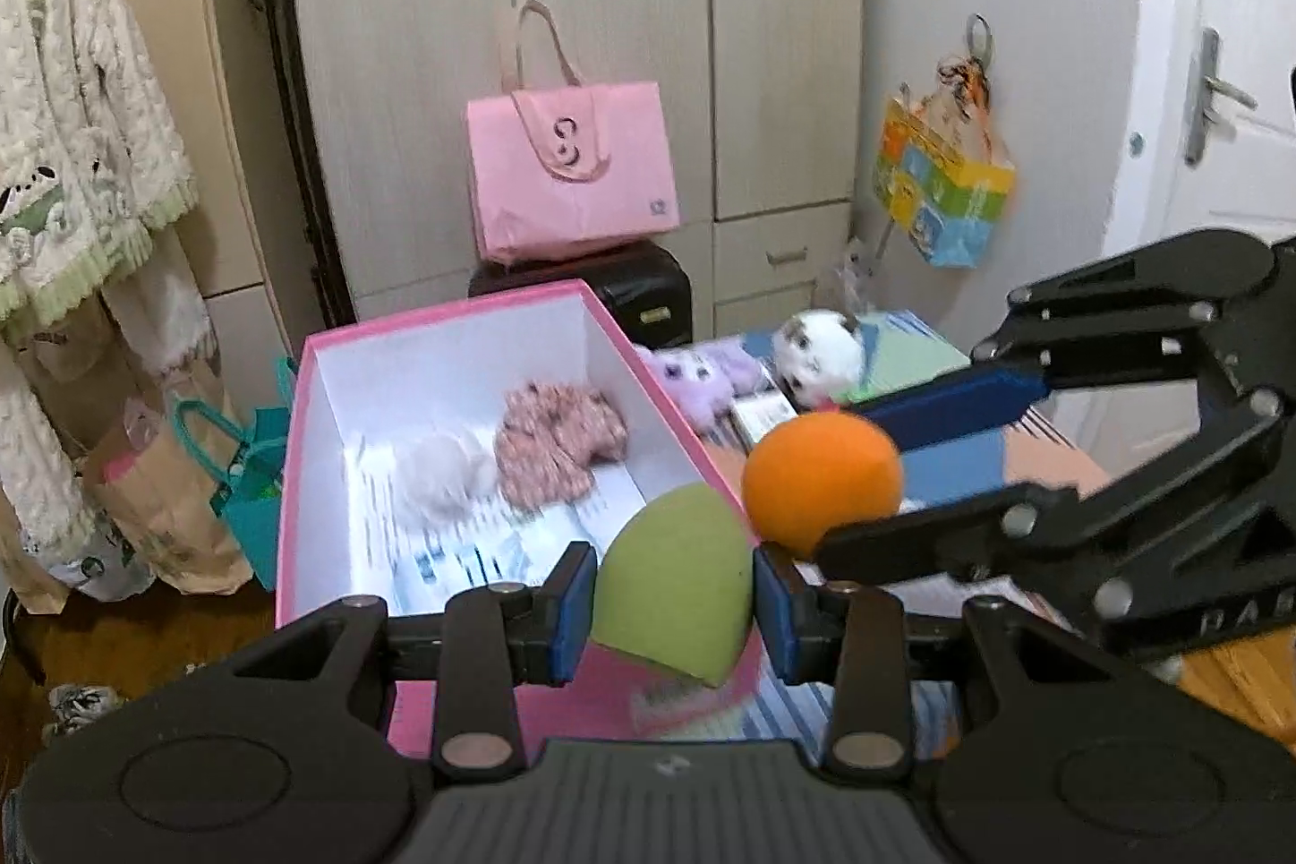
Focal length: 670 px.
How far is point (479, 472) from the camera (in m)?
0.425
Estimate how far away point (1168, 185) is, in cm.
74.5
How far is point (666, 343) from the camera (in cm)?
106.7
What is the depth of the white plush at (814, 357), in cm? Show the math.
Actual size ≈ 6.9 cm
Edge pixels: (777, 374), (861, 337)
Size in the image = √((861 - 777)² + (374 - 337)²) = 92 px
Distance = focal length · actual size / size in the image = 670 · 6.9 / 92 = 50.2 cm
